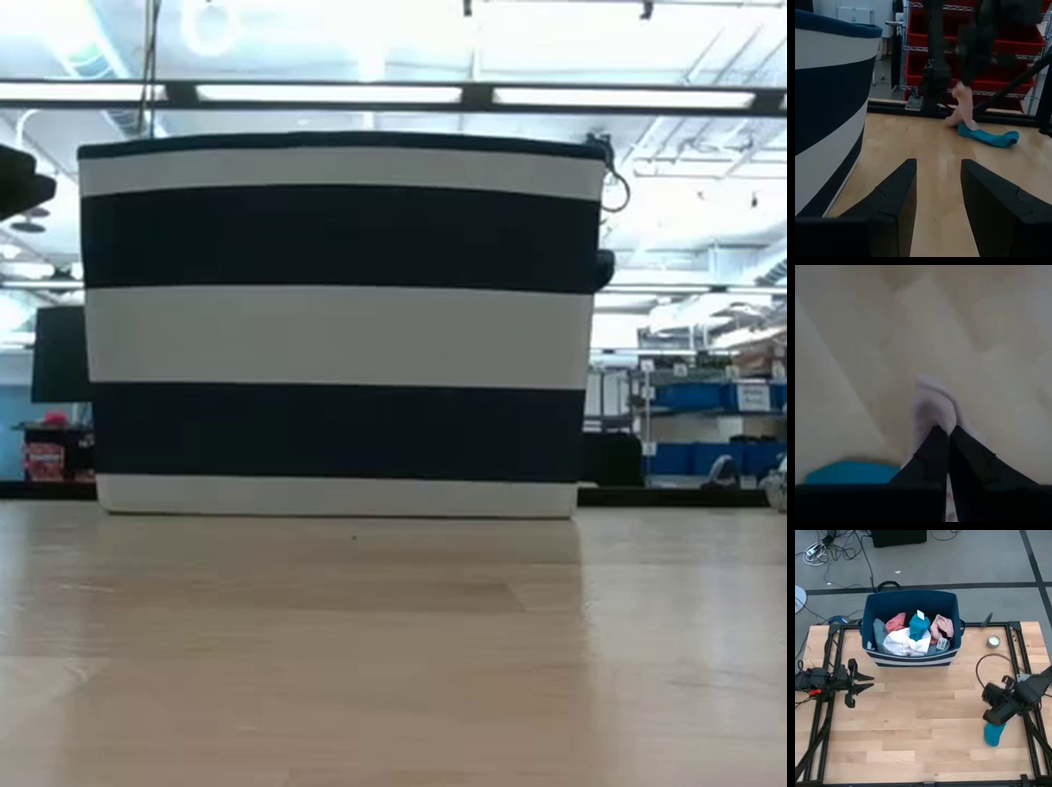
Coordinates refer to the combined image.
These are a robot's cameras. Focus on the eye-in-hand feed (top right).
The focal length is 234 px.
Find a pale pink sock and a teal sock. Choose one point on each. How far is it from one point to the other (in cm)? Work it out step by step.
Pale pink sock: pixel (962, 109), depth ≈ 60.1 cm
Teal sock: pixel (990, 135), depth ≈ 60.7 cm
Gap across the image ≈ 10.0 cm
Depth gap = 60.7 - 60.1 = 0.6 cm
Straight-line distance = √(gap across the image² + depth gap²) = √(10.0² + 0.6²) = 10.0 cm
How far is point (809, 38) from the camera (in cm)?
14.7
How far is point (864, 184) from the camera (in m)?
0.405
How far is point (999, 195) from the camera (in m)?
0.070
